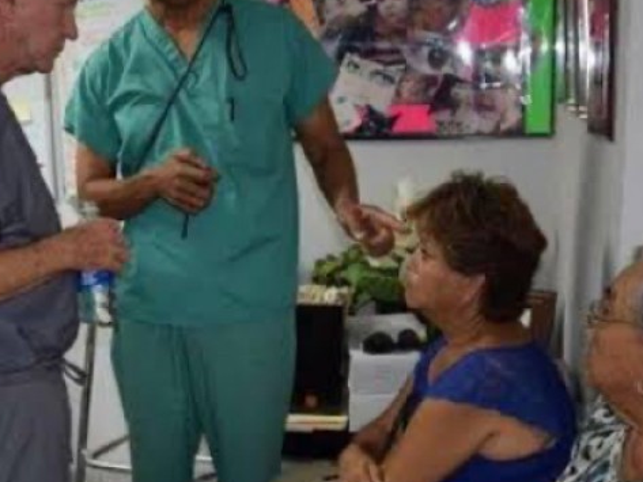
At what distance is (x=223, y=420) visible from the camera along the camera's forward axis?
205 cm

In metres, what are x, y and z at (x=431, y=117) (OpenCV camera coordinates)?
(0.33, -0.37, 3.04)

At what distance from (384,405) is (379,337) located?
0.18 m

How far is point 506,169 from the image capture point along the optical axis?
3.05m

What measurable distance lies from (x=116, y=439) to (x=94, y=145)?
1.37 meters

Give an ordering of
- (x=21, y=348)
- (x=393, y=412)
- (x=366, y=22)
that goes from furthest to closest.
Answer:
(x=366, y=22), (x=393, y=412), (x=21, y=348)

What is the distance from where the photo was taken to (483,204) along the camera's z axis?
1.67m

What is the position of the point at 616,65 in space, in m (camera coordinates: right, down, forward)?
(0.50, -0.30, 1.76)

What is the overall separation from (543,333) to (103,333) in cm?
147

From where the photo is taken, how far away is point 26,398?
59.1 inches

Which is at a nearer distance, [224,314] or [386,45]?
[224,314]

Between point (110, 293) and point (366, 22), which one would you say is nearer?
point (110, 293)

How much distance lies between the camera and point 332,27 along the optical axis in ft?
9.91

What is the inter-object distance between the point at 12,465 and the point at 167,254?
664mm

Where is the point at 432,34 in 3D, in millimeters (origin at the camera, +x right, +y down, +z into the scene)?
(324, -604, 2989)

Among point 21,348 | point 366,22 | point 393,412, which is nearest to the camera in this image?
point 21,348

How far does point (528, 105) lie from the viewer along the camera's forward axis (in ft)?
9.84

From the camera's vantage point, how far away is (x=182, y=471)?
211 cm

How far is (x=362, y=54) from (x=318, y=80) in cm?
87

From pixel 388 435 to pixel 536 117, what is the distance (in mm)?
1427

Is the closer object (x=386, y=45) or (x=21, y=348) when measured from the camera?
(x=21, y=348)

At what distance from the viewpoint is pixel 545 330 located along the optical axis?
2.68 m

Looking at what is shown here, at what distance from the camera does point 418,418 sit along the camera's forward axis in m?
1.57
